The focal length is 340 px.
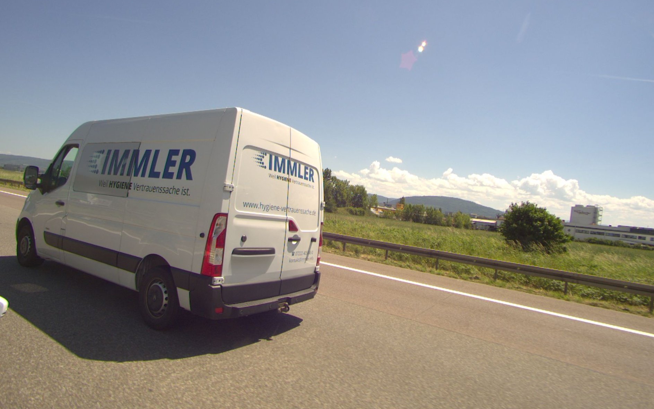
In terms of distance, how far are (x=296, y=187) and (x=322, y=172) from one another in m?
0.40

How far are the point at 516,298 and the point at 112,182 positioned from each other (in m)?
9.48

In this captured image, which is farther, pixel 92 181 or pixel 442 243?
pixel 442 243

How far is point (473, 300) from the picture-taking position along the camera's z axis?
26.1 feet

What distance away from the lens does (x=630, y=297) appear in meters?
11.0

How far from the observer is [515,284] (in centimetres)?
1240

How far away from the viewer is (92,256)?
4.43 m

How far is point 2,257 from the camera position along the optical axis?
6.12 meters

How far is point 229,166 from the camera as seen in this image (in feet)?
11.1

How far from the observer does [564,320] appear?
711cm

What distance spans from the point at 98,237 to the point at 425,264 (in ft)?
40.9

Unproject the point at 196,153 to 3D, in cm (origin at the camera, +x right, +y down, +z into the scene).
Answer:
(-139, -52, 367)

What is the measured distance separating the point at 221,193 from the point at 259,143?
2.02ft

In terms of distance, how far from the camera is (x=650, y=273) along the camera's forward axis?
1260cm

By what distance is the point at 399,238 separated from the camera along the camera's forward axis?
1692 centimetres

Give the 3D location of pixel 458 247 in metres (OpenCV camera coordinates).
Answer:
(6.00, 1.87, 15.51)

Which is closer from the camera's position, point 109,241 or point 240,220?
point 240,220

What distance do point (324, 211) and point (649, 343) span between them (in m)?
6.97

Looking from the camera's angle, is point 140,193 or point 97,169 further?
point 97,169

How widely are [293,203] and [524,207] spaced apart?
16.2m

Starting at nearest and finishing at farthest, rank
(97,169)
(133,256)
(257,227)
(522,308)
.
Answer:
(257,227), (133,256), (97,169), (522,308)

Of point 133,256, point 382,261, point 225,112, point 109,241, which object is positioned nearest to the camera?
point 225,112

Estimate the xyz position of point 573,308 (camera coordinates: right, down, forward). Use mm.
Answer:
(6352, 2587, 8731)
